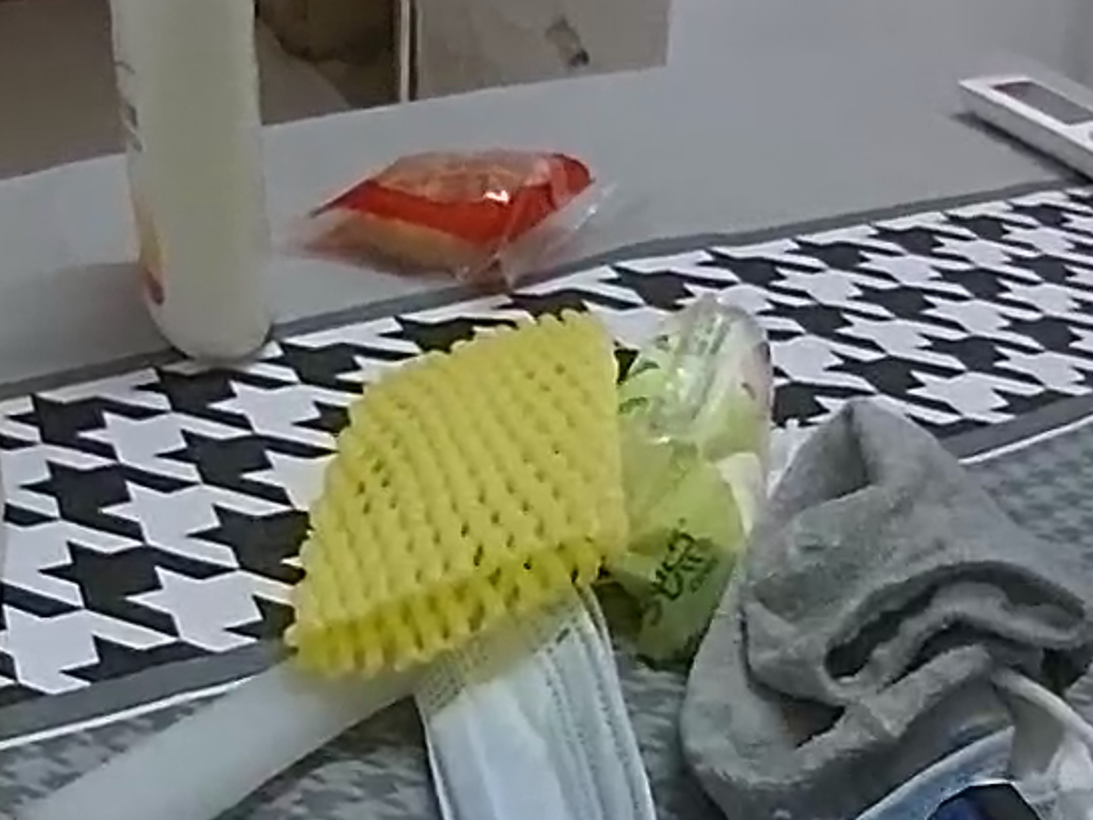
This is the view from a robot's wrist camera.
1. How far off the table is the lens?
184 mm
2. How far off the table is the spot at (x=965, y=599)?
45 mm
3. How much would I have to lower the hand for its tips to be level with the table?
80 mm
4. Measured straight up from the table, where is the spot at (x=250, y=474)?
0 mm
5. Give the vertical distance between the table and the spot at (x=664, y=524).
26 mm
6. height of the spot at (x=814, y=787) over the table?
27 mm
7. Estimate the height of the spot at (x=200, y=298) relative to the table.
20 mm
